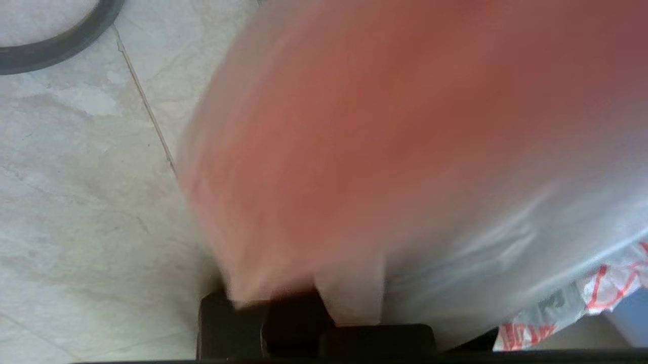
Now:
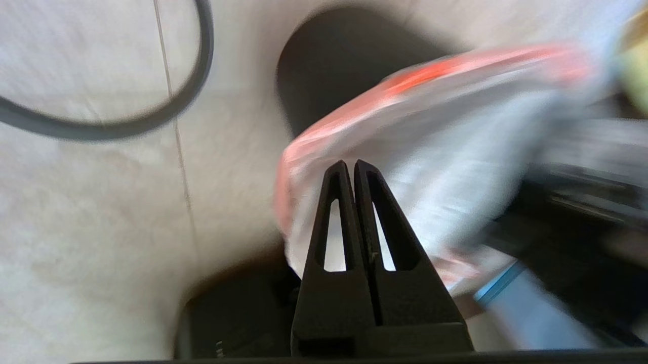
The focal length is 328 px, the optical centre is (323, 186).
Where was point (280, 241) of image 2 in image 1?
hidden
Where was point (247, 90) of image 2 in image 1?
out of view
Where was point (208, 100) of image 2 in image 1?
out of view
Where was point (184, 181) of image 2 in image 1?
[160, 140]
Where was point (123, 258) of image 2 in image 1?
[112, 248]
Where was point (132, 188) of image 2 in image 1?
[92, 153]
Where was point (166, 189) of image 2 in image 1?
[139, 153]
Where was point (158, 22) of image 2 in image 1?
out of view
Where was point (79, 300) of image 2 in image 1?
[77, 299]
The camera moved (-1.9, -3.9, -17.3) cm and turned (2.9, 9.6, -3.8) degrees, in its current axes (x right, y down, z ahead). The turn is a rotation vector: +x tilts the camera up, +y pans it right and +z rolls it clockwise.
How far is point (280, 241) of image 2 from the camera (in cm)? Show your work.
Match in image 1: hidden, so can't triangulate
Depth by eye ≈ 67.4 cm
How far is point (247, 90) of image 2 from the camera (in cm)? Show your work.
Match in image 1: out of view, so can't triangulate
Depth by eye ≈ 42.7 cm
